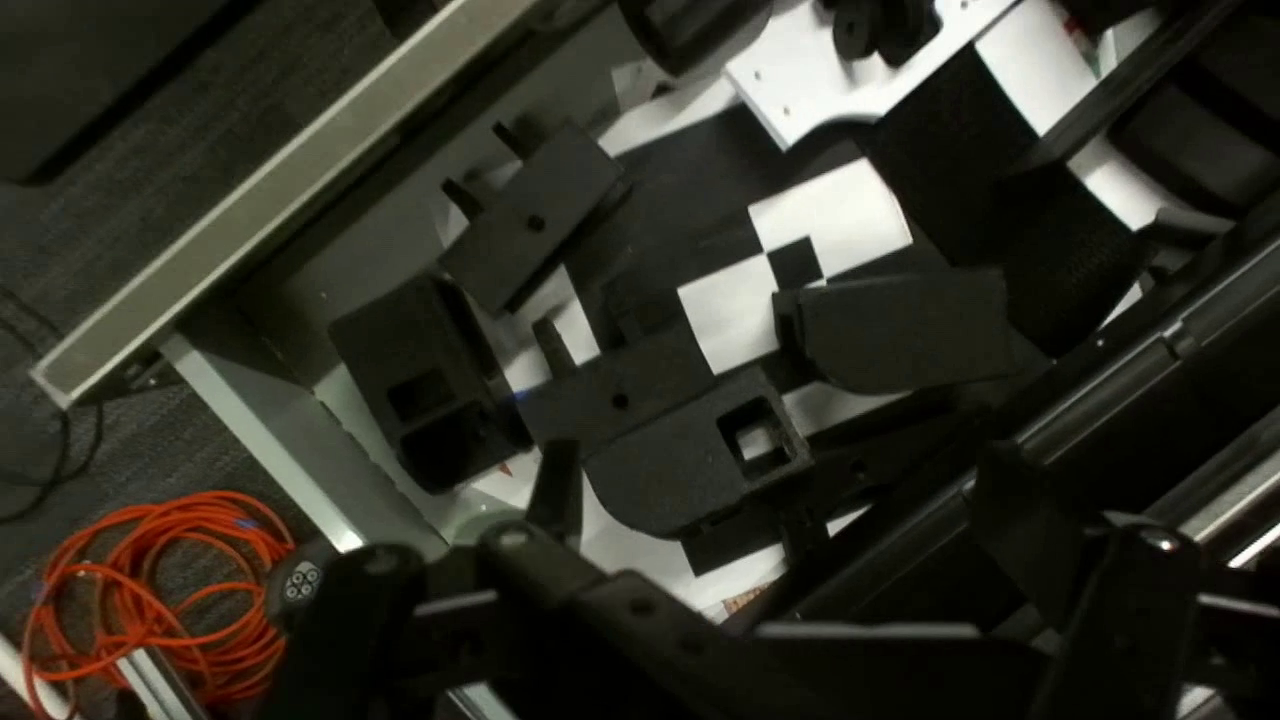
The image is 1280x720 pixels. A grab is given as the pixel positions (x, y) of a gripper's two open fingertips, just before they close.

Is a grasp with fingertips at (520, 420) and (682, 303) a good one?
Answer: No

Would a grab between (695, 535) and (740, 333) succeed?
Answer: Yes

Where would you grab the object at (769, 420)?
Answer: [[597, 497], [733, 335]]

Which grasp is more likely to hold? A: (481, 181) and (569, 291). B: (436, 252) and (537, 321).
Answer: A

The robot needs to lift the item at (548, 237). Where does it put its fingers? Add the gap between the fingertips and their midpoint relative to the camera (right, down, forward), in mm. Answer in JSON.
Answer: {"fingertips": [[493, 178], [587, 269]], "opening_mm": 54, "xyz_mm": [-44, -59, 310]}

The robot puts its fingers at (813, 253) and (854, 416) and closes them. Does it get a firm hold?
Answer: Yes

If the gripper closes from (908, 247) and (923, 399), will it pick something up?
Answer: Yes

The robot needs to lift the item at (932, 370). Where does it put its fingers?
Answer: [[870, 248], [886, 406]]

